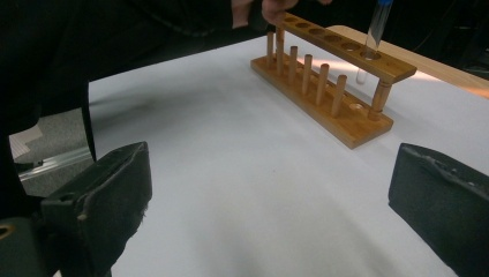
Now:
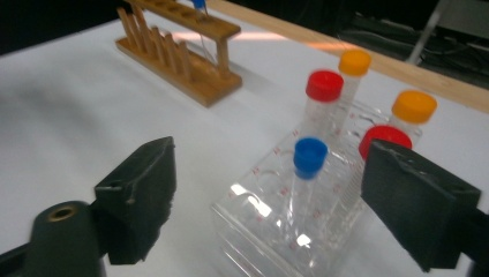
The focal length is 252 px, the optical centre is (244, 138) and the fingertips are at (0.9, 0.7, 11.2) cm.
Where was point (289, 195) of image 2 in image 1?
out of view
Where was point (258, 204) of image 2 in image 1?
out of view
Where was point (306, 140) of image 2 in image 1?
out of view
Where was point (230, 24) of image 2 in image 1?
[406, 64]
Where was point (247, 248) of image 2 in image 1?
out of view
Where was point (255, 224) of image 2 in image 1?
out of view
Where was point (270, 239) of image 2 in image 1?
out of view
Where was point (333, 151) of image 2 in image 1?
out of view
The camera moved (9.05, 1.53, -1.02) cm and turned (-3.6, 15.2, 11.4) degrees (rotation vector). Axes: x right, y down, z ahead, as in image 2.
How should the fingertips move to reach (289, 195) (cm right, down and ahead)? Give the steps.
Same point in image 1: out of view, so can't triangulate
Estimated depth: about 16.2 cm
Right of the camera = (x - centre x) * depth / focal length = (289 - 244) * 16.2 / 252 = 2.9 cm
Down from the camera = (y - centre y) * depth / focal length = (195 - 138) * 16.2 / 252 = 3.7 cm
From the fingertips = (right, down, depth) - fingertips = (2.9, 3.7, 16.2) - (0.9, 0.7, 11.2) = (2.0, 3.0, 5.0) cm
Would closing now pinch that exact spot? no
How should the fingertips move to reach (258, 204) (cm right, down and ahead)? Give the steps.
Same point in image 1: out of view, so can't triangulate
Estimated depth: about 15.7 cm
Right of the camera = (x - centre x) * depth / focal length = (258 - 244) * 15.7 / 252 = 0.9 cm
Down from the camera = (y - centre y) * depth / focal length = (204 - 138) * 15.7 / 252 = 4.1 cm
From the fingertips = (right, down, depth) - fingertips = (0.9, 4.1, 15.7) - (0.9, 0.7, 11.2) = (0.0, 3.4, 4.5) cm
Would closing now pinch that exact spot? no
